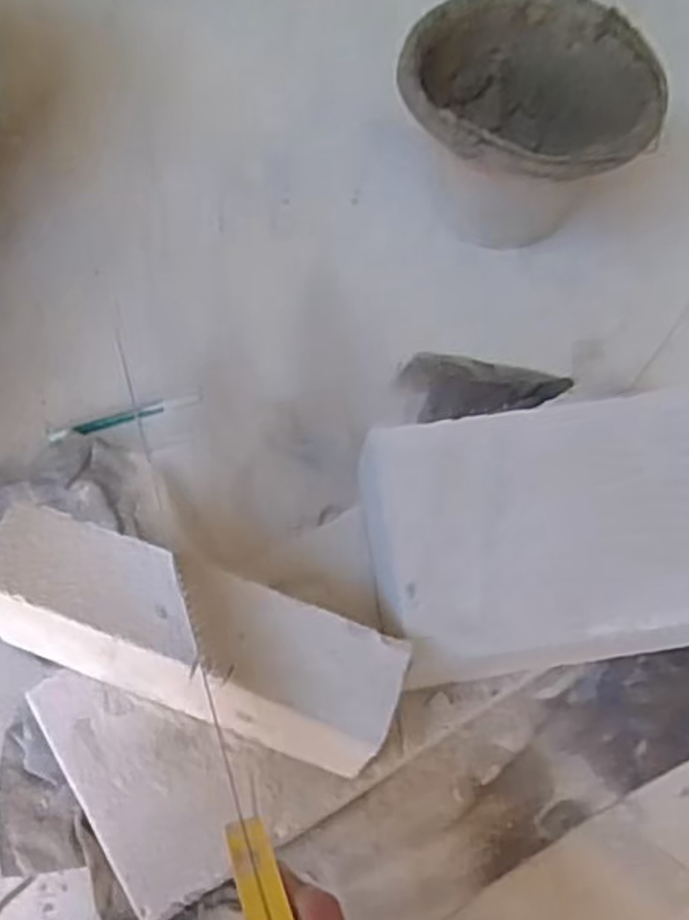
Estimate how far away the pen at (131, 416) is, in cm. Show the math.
Edge pixels: (47, 438), (197, 398)
Real size across the view ≈ 15.3 cm
Size in the image = sqrt((197 - 47)^2 + (438 - 398)^2) = 155 px
Focal length ≈ 890 px
Depth = focal length * real size / size in the image = 890 * 15.3 / 155 = 87.9 cm
